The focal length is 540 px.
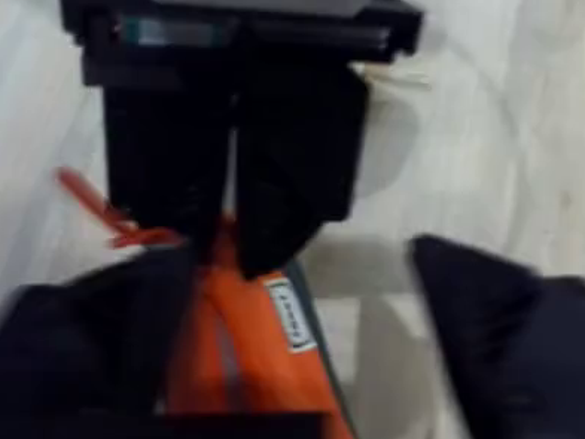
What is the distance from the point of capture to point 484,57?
355 millimetres

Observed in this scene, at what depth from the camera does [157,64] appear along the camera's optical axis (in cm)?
15.2

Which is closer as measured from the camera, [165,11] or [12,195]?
[165,11]

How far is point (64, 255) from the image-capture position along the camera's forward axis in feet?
0.992

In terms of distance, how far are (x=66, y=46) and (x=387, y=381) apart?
272 mm

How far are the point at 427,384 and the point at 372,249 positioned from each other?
0.270ft

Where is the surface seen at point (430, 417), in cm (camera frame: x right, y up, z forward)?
(7.7, -11.1, 30.5)

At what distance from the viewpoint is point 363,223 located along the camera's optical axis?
0.323 metres

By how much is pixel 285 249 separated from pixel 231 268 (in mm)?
37

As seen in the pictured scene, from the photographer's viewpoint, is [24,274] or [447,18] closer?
[24,274]

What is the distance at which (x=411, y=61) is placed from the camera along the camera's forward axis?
34.9cm

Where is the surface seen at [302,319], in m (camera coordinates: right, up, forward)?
(0.005, -0.047, 0.259)

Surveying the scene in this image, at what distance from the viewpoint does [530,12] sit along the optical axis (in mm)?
365

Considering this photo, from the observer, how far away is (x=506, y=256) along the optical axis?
32.8 centimetres

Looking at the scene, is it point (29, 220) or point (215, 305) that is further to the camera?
point (29, 220)

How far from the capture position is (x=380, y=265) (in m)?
0.319
